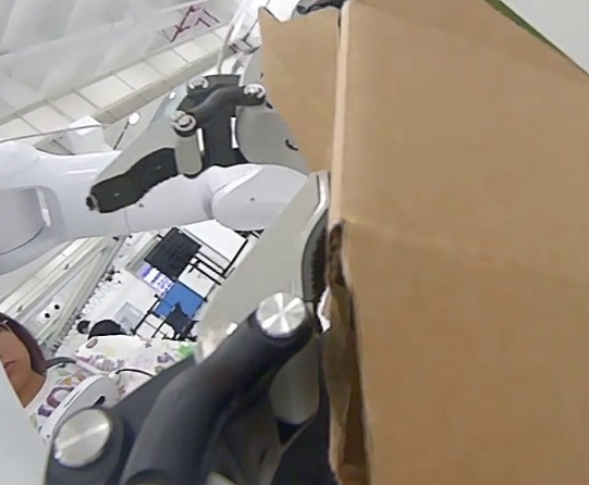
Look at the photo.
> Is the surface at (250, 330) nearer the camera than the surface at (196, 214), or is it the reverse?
the surface at (250, 330)
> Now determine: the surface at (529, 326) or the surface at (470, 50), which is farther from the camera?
the surface at (470, 50)
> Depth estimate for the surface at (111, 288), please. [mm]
5986 millimetres
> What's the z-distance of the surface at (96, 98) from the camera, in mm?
6626 millimetres
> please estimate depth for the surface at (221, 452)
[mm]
75 millimetres
